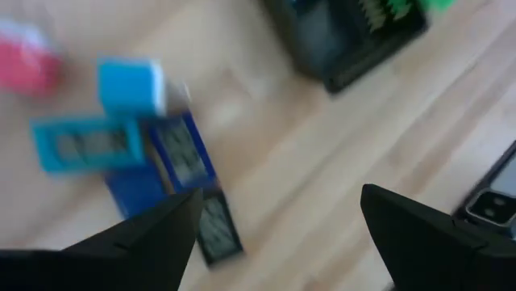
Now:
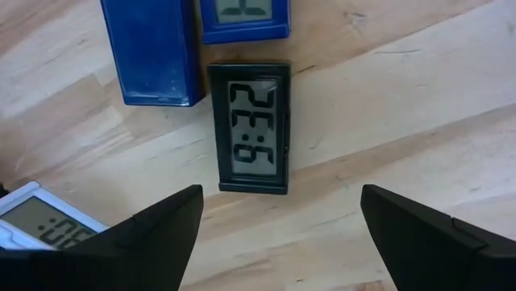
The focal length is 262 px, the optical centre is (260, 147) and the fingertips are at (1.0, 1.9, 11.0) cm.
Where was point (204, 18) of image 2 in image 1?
[173, 181]
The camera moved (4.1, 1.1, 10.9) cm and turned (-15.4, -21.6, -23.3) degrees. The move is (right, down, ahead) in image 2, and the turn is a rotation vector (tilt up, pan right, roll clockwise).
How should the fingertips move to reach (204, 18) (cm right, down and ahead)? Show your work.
Match in image 1: (173, 181)
Lens distortion: small
Corrected for the turn = (173, 181) rotated by (15.4, 21.6, 23.3) degrees = (280, 95)
Shift in y = 95 − 18 = 77 px
Pixels from centre = 95 − 147 = -52 px
Depth = (focal length × move down − pixels from centre × move ahead) ÷ shift = (262 × 1.1 − (-52) × 10.9) ÷ 77 = (288.2 − (-566.8)) ÷ 77 = 855 ÷ 77 = 11.1 cm
Right of the camera = (x − centre x) × depth ÷ focal length = (204 − 260) × 11.1 ÷ 262 = -2.4 cm
Down from the camera = (y − centre y) × depth ÷ focal length = (18 − 147) × 11.1 ÷ 262 = -5.5 cm
Offset = (right, down, depth) − fingertips = (-2.4, -5.5, 11.1) − (1.0, 1.9, 11.0) = (-3.4, -7.4, 0.1) cm
If I closed now, would that point be between the fingertips? no
